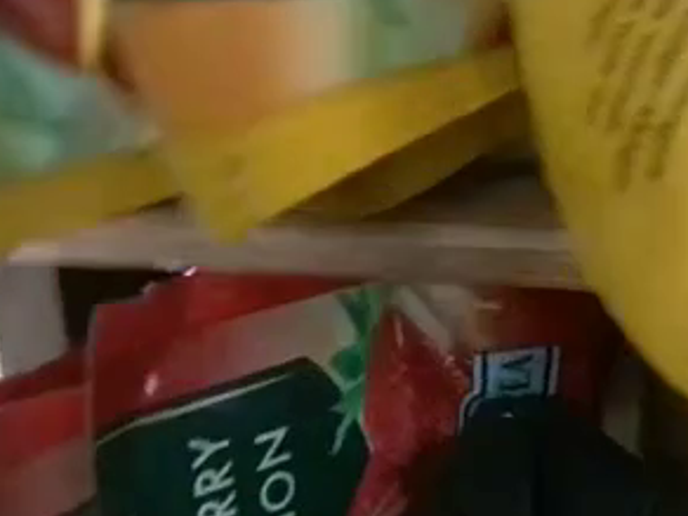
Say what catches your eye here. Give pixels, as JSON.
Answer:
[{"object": "red tea sachet", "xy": [213, 488]}]

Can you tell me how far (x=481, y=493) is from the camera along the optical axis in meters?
0.072

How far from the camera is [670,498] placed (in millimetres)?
68

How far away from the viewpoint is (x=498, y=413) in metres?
0.094

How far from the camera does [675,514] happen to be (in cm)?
6.5
